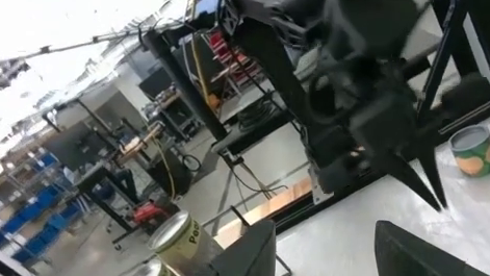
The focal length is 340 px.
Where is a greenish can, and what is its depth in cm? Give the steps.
Position in the image: (475, 152)
Endpoints: (464, 128), (485, 174)
Apparent size = √((485 − 464)² + (174 − 128)²) = 51 px
Actual size ≈ 8.3 cm
Depth = focal length × actual size / apparent size = 340 × 8.3 / 51 = 55.3 cm
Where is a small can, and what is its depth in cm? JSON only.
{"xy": [182, 244], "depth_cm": 40.8}
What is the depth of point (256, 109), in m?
1.111
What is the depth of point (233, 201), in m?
3.335
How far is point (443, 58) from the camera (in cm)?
59.4
